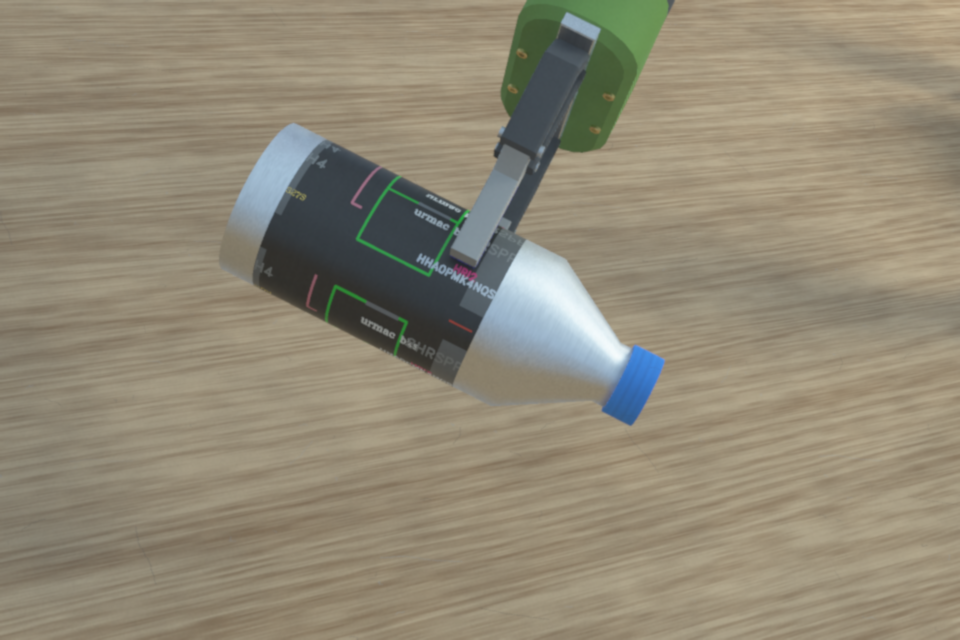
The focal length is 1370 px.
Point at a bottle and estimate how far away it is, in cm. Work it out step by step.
Pixel: (419, 295)
Endpoints: (242, 188), (649, 393)
Size in the image = √((649 - 242)² + (393 - 188)²) = 456 px
Physical size ≈ 17.6 cm
Depth = focal length × physical size / size in the image = 1370 × 17.6 / 456 = 52.9 cm
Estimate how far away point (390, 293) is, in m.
0.523
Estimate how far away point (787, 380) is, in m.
0.788
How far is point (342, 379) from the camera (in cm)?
70.7
